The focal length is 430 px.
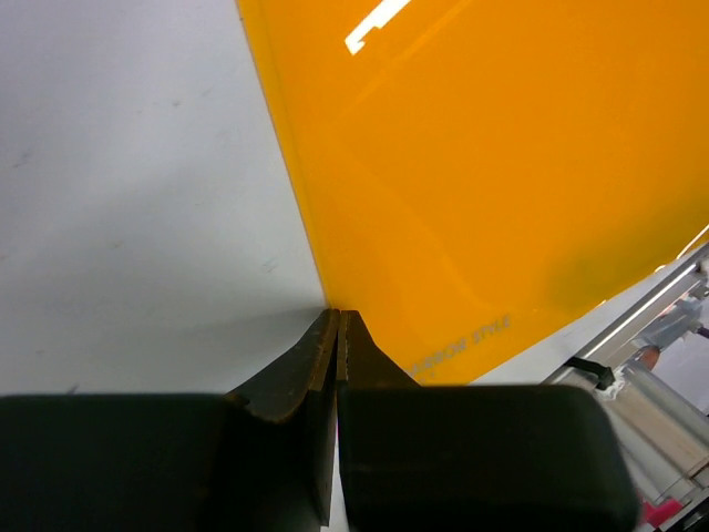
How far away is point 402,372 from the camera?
90mm

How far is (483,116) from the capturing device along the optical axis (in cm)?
12.9

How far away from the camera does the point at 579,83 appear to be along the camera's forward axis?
0.458 feet

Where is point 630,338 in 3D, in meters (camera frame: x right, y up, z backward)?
(0.189, -0.046, -0.296)

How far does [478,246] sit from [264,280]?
8.1cm

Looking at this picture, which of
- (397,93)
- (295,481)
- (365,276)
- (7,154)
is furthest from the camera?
(365,276)

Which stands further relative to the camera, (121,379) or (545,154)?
(545,154)

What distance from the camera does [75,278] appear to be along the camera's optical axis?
0.102 metres

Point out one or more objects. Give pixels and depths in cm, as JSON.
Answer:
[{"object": "white tabletop", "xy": [134, 200], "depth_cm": 9.7}, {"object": "glossy flat orange plastic folder", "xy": [499, 166], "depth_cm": 14.3}]

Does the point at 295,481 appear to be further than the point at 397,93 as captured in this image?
No

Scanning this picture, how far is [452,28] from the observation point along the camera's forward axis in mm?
109

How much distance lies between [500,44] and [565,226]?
9.1 cm

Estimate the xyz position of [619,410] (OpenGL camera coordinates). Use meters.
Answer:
(0.172, -0.091, -0.280)

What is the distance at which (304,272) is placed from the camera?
0.134 metres

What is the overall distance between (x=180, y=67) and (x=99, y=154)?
24 mm

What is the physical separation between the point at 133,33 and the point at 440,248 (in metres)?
0.108

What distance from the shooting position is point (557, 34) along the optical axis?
0.125 m

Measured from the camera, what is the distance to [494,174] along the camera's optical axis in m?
0.145
